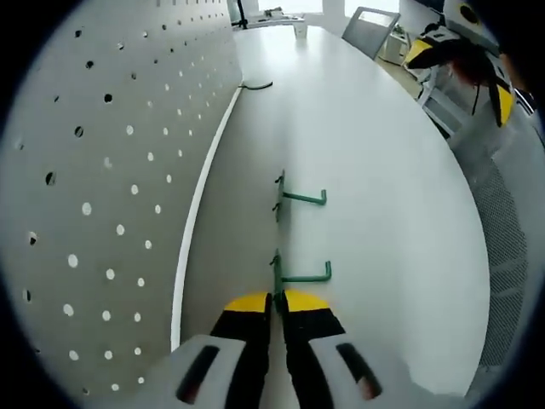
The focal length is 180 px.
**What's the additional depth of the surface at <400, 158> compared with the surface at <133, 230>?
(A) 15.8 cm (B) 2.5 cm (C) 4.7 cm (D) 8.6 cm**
(D) 8.6 cm

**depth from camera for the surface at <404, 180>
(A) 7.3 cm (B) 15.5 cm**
(B) 15.5 cm

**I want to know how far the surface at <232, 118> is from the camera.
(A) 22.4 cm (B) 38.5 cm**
(A) 22.4 cm

